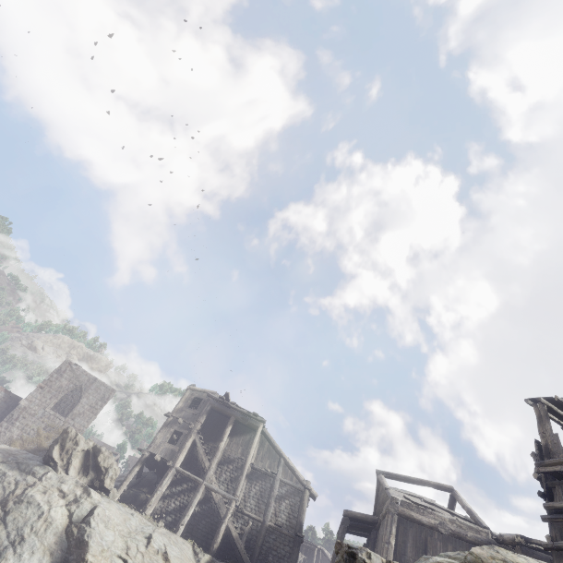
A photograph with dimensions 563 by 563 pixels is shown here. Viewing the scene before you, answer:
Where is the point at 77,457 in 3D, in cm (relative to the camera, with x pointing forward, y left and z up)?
(1629, 1140, -989)

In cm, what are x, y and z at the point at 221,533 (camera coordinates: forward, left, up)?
(1836, 381, -1583)

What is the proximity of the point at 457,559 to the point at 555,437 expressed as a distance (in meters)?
14.0

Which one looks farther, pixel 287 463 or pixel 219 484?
pixel 287 463

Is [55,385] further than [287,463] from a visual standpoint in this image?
Yes

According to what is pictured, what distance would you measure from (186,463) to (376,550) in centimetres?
1395

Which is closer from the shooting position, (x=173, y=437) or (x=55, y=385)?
(x=173, y=437)

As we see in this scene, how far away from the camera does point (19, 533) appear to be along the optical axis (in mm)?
12575

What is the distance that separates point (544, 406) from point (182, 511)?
22457 mm

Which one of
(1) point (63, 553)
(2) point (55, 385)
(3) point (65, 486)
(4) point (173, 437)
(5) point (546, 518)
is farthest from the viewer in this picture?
(2) point (55, 385)

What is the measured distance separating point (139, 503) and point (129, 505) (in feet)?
2.94

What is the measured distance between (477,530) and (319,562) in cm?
5359

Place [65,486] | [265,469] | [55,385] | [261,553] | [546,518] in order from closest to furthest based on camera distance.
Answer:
[546,518] < [65,486] < [261,553] < [265,469] < [55,385]

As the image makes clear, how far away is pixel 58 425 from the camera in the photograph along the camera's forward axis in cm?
2701

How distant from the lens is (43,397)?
89.7 feet

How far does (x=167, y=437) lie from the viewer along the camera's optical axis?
21.7m

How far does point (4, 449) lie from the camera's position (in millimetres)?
16822

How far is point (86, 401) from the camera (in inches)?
1142

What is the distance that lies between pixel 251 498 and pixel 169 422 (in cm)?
831

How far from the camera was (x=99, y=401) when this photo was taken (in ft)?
97.1

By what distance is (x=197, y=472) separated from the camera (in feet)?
73.2

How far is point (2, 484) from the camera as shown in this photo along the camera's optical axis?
1449 cm

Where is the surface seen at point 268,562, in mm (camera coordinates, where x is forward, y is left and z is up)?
(17910, 846, -17141)
